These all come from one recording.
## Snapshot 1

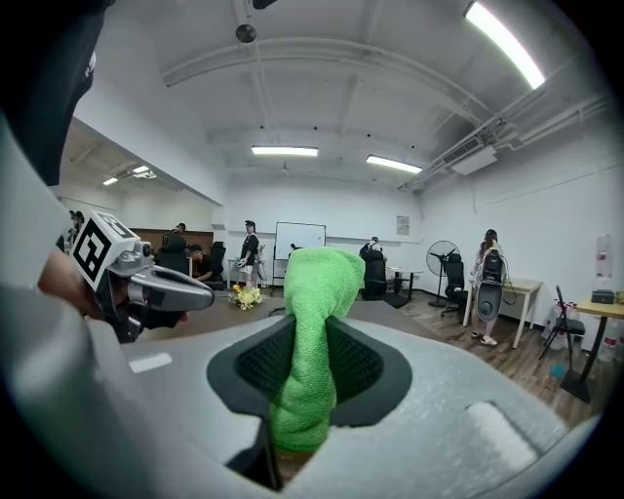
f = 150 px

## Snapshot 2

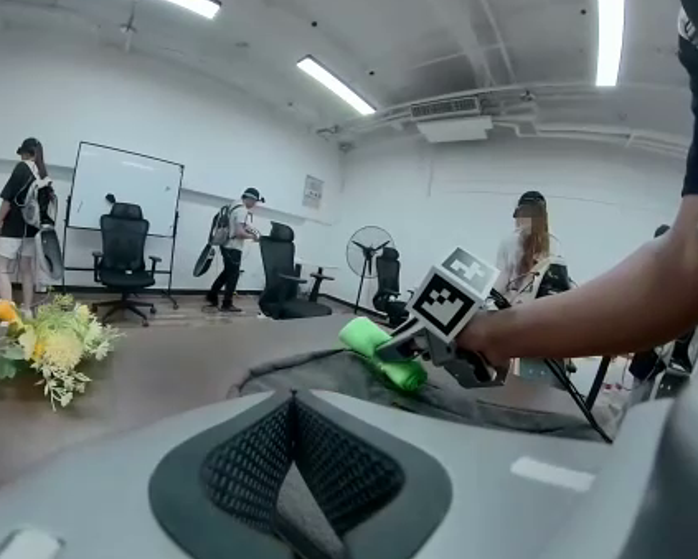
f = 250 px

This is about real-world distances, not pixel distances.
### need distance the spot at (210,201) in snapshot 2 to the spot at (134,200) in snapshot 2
1.03m

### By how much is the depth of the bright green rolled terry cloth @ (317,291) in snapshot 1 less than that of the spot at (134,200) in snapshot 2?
1.79m

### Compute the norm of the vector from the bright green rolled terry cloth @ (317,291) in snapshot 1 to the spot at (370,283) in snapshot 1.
2.07m

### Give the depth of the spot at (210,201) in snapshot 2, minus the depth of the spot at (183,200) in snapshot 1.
-0.67m

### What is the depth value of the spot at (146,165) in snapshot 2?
1.91m

